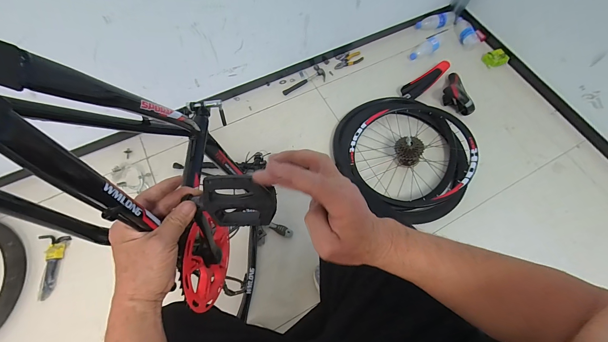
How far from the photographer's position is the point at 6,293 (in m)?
0.86

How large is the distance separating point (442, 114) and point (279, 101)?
69.4cm

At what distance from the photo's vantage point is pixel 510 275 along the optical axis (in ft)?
0.91

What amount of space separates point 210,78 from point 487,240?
1.28 meters

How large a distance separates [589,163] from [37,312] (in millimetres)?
2146

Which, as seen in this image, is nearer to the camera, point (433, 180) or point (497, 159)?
point (433, 180)

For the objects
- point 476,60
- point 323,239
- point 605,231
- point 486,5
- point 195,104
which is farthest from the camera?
point 486,5

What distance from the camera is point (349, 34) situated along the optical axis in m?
1.25

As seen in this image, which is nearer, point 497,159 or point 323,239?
point 323,239

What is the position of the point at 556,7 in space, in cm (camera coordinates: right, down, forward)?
(110.7, -71.8, 117.5)

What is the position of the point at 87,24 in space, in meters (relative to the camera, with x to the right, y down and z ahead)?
(-0.578, -0.393, 0.716)

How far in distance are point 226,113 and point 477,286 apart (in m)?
1.09

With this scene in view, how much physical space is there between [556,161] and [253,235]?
1255mm

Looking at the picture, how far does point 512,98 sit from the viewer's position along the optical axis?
4.001ft

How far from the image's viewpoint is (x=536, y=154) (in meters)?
1.11

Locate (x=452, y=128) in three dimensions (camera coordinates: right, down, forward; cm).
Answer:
(60.8, -17.2, 109.4)

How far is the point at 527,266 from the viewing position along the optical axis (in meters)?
0.29

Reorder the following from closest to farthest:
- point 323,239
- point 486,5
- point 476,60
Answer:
point 323,239, point 476,60, point 486,5

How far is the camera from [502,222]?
41.72 inches

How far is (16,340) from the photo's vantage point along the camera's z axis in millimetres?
855

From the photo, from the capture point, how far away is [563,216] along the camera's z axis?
3.342 ft

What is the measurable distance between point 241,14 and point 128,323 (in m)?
0.92

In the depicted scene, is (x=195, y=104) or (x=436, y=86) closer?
(x=195, y=104)
